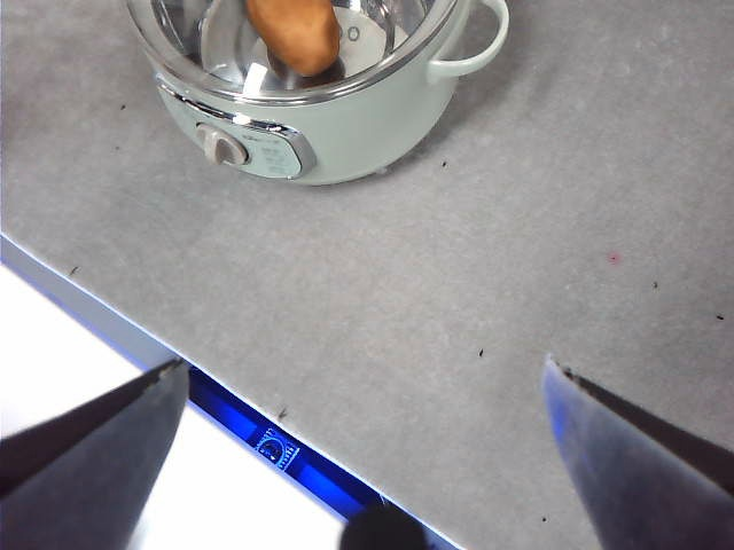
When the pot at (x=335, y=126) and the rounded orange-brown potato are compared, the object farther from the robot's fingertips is the rounded orange-brown potato.
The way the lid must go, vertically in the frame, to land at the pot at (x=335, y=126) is down.
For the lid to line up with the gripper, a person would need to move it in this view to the right.
